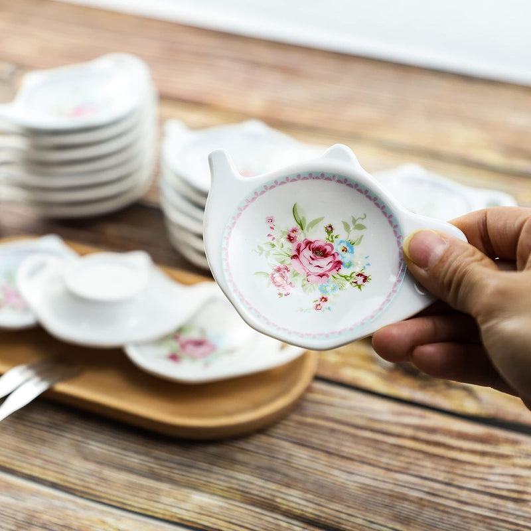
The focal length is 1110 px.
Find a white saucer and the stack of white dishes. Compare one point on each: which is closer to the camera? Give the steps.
White saucer: at (102, 309), depth ≈ 57.5 cm
Stack of white dishes: at (196, 172), depth ≈ 65.5 cm
Comparison: 57.5 < 65.5
Closer: white saucer
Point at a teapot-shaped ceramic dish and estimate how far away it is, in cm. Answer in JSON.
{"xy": [311, 249], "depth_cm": 47.8}
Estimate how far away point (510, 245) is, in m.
0.489
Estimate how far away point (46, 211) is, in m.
0.688
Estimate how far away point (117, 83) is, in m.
0.714
